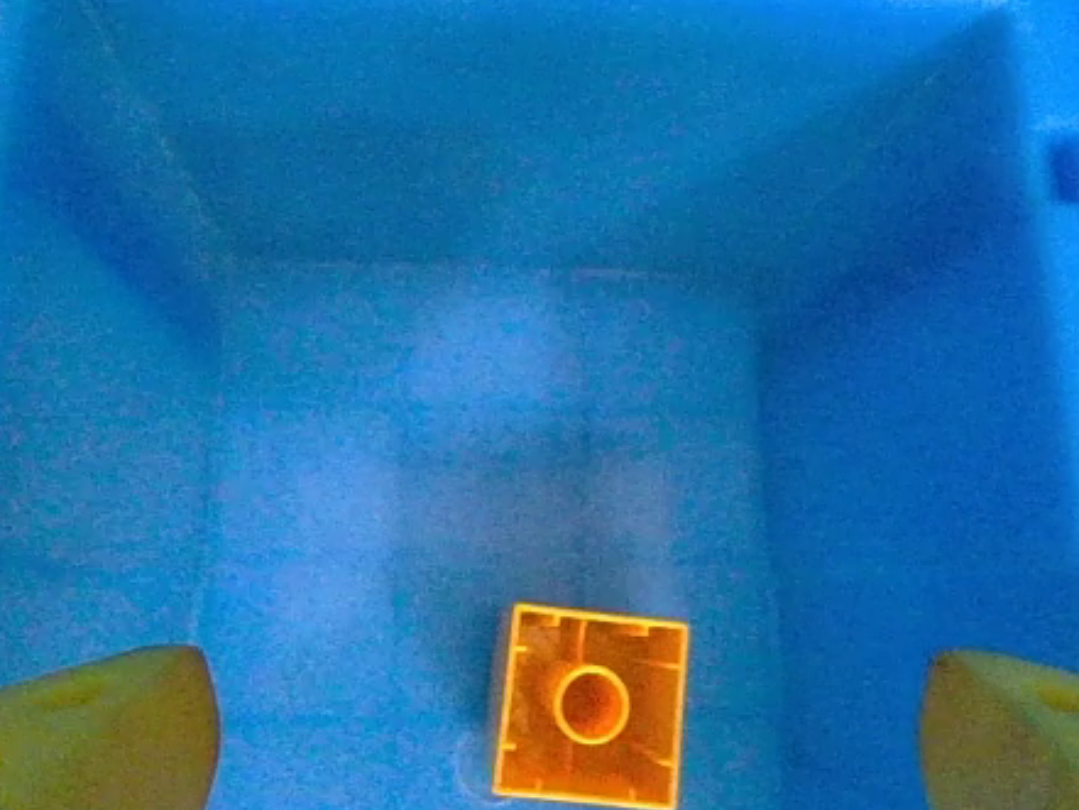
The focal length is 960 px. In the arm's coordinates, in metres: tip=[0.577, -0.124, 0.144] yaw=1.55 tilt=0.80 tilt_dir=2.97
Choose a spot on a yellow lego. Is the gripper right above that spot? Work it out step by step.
Yellow lego: pixel (590, 683)
Where the gripper would land: (495, 680)
Gap right in the image ≈ 0.017 m
Gap up in the image ≈ 0.000 m
Image right, in the arm's axes = (cos(yaw), sin(yaw)) = (cos(1.55), sin(1.55)) = (0.021, 1.000)
Image up, in the arm's axes = (-sin(yaw), cos(yaw)) = (-1.000, 0.021)
Move = gap right × image right + gap up × image up = 0.017 × (0.021, 1.000) + 0.000 × (-1.000, 0.021) = (0.000, 0.017) m
New position = tip + move = (0.577, -0.124) + (0.000, 0.017) = (0.577, -0.107) m
Distance to move = √(0.000² + 0.017²) = 0.017 m
Lined up (within 0.02 m)? 0.017 < 0.02, so yes
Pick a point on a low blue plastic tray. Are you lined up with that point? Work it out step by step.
Low blue plastic tray: pixel (385, 267)
Where the gripper would land: (495, 680)
Gap right in the image ≈ -0.026 m
Gap up in the image ≈ 0.091 m
Image right, in the arm's axes = (cos(yaw), sin(yaw)) = (cos(1.55), sin(1.55)) = (0.021, 1.000)
Image up, in the arm's axes = (-sin(yaw), cos(yaw)) = (-1.000, 0.021)
Move = gap right × image right + gap up × image up = -0.026 × (0.021, 1.000) + 0.091 × (-1.000, 0.021) = (-0.092, -0.024) m
New position = tip + move = (0.577, -0.124) + (-0.092, -0.024) = (0.485, -0.148) m
Distance to move = √((-0.092)² + (-0.024)²) = 0.095 m
Lined up (within 0.02 m)? 0.095 ≥ 0.02, so no
